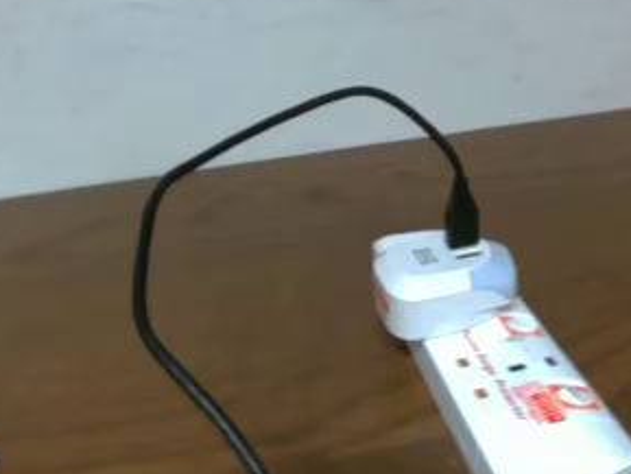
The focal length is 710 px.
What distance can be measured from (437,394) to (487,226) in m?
0.187

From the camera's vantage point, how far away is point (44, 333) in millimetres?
433

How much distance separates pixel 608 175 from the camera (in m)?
0.551

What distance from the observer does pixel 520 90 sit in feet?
2.123

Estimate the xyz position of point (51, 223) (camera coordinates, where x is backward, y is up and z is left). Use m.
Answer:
(-0.562, 0.010, 0.208)

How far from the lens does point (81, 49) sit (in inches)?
22.17

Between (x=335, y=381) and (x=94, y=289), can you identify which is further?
(x=94, y=289)

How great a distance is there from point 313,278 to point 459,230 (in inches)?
5.04

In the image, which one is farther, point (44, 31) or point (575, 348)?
point (44, 31)

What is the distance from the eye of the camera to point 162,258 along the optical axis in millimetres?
498

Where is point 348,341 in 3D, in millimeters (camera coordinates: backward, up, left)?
(-397, -59, -19)

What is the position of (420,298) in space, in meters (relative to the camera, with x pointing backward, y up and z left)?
(-0.339, -0.029, -0.050)

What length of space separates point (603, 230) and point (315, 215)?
0.204 m

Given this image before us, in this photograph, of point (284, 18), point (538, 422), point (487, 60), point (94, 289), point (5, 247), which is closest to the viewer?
point (538, 422)

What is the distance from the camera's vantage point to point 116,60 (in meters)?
0.571

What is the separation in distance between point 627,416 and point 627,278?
4.77 inches

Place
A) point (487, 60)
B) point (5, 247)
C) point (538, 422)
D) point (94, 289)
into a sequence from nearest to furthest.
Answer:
point (538, 422) → point (94, 289) → point (5, 247) → point (487, 60)

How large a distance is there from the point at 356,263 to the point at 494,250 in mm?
128

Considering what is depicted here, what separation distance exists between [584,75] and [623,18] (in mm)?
58

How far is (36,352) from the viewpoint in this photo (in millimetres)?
417

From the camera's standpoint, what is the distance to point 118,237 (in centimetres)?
53.4

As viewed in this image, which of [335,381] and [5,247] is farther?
[5,247]

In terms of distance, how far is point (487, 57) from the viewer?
0.627 metres
